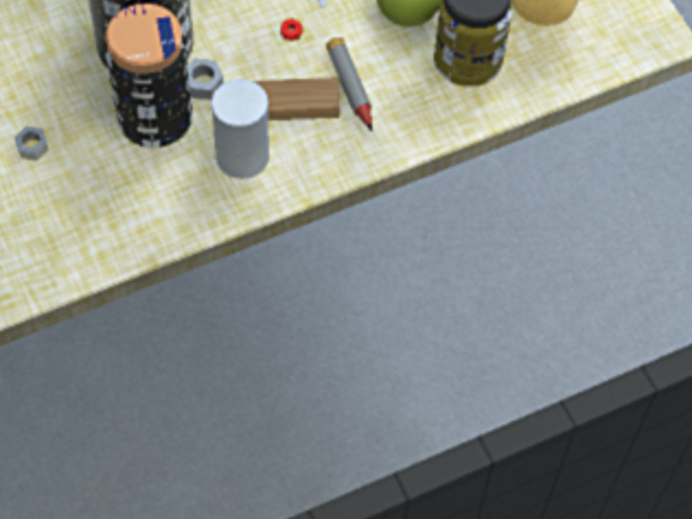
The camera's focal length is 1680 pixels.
distance camera point (272, 90)
Give it in feet.
Answer: 4.9
Would you say the marker seen at (351, 79) lies more than 10 feet from where the camera is?
Answer: no
Estimate the distance between the camera and point (176, 101). Give it in feet.
Answer: 4.7
From where the camera stands, is point (546, 399) or point (176, 158) closer?
Answer: point (176, 158)
Estimate the camera's range to point (185, 397). Give it in feet.
Answer: 7.6
How far would I have to move to get from point (493, 33) to the marker seen at (351, 79) in a straight line, in feet?
Answer: 0.4
